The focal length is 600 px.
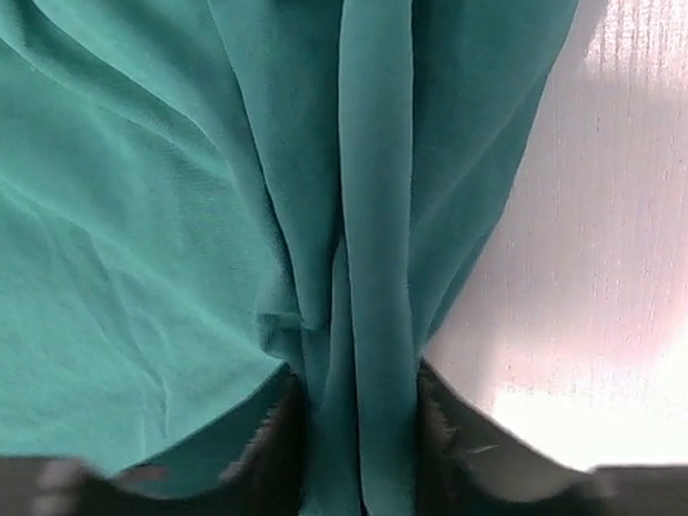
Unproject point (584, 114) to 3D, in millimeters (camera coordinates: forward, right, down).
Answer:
(127, 51, -30)

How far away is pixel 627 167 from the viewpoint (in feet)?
0.417

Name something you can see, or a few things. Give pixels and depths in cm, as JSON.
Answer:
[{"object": "teal cloth", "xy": [91, 159], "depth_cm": 18.3}]

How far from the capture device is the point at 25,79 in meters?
0.183

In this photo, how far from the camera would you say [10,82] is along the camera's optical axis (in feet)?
0.607

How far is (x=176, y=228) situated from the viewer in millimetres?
177

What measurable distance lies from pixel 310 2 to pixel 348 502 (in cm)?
11.4

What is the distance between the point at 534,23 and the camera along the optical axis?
12.4cm

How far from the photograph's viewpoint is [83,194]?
186mm

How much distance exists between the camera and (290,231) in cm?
14.2

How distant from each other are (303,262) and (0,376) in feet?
0.518

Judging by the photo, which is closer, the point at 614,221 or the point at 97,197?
the point at 614,221

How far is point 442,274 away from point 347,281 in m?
0.025

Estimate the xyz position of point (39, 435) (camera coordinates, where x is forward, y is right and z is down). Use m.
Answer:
(0.210, -0.110, 0.063)

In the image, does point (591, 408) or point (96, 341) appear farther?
point (96, 341)

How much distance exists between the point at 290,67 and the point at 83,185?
87mm

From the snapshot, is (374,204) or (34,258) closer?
(374,204)

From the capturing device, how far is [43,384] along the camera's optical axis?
22.0 centimetres
